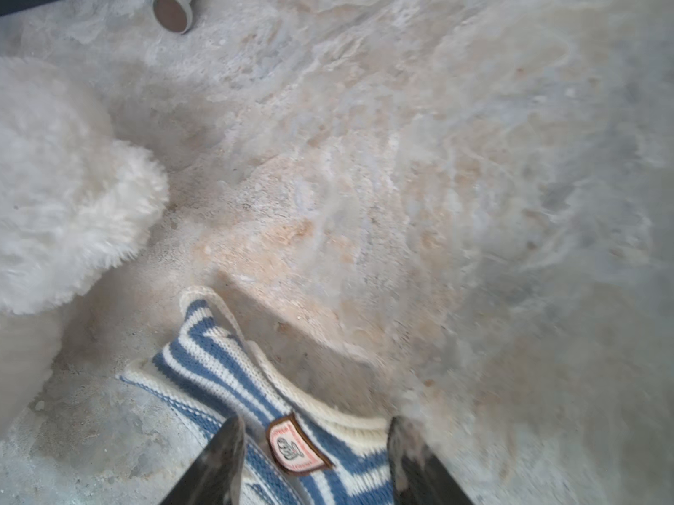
Looking through the camera, the spot at (402,51) is about 21 centimetres away.
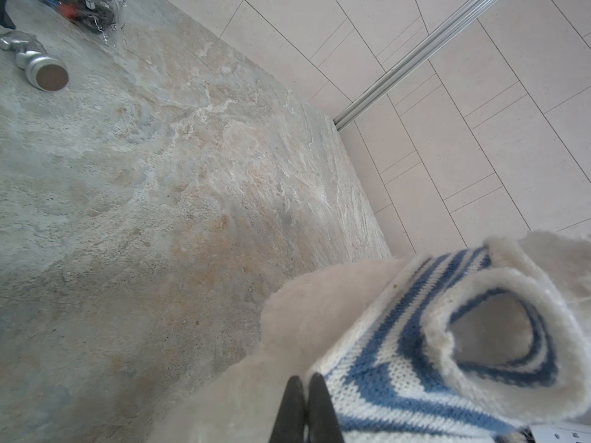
Looking through the camera, the spot at (88,263) is about 21 centimetres away.
